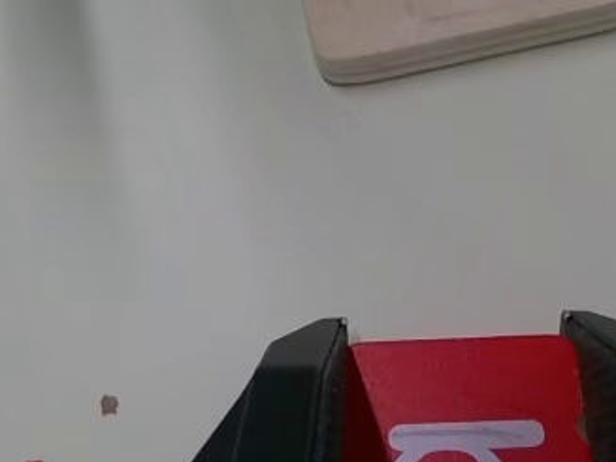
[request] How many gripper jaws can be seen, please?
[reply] Two
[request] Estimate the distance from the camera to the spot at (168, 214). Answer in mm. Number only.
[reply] 131
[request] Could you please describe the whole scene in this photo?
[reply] A gripper with dark jaws is at the bottom of the view, with a red object bearing a pale marking between its jaws. Beneath it is a plain, pale surface with a small brownish mark at the lower left. Part of a light wooden piece with a rounded corner shows at the top right.
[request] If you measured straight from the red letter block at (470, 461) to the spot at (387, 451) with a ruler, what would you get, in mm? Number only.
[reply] 10
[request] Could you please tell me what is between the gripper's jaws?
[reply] A red object with a pale marking
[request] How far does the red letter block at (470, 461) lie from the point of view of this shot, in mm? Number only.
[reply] 87
